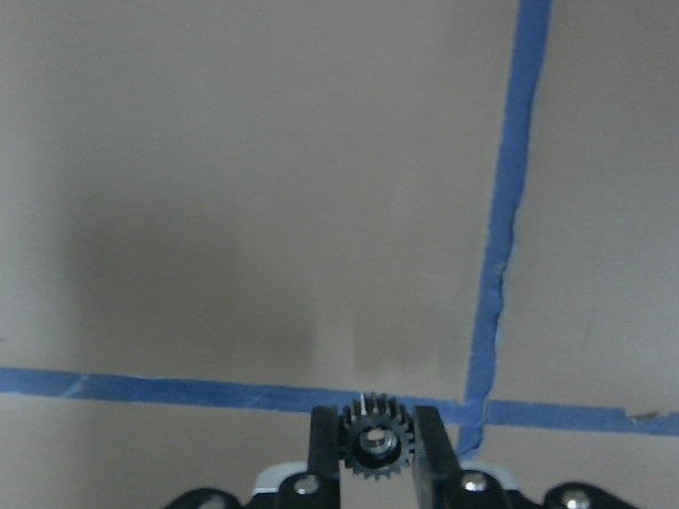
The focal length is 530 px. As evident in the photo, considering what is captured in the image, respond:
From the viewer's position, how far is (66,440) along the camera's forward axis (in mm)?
218

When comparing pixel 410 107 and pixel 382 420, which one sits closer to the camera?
pixel 382 420

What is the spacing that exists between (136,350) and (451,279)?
0.416ft

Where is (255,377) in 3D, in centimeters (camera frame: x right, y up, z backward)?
(-3.4, -4.9, -21.5)

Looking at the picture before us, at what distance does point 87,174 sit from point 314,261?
0.090 m

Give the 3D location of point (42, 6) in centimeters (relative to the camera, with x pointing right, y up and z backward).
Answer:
(-10.2, 8.5, -18.0)

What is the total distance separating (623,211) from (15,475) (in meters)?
0.266

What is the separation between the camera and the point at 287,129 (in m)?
0.193

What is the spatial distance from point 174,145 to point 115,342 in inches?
3.19

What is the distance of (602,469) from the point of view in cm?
23.0

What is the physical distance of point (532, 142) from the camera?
197 millimetres

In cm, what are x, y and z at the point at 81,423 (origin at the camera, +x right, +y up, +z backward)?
(-10.5, -6.9, -21.6)

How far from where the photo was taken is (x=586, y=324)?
0.214 metres

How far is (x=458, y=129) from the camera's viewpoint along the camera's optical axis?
195mm

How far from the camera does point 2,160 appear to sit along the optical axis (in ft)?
0.632

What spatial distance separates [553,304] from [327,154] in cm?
10.6

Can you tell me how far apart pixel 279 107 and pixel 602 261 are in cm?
13.7

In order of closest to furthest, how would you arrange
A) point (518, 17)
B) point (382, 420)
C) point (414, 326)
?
point (382, 420), point (518, 17), point (414, 326)

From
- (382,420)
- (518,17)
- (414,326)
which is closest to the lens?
(382,420)

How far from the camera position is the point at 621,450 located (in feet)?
0.749

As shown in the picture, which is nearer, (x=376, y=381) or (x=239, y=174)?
(x=239, y=174)

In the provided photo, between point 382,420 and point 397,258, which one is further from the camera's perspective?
point 397,258

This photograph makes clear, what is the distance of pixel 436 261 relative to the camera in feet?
0.676
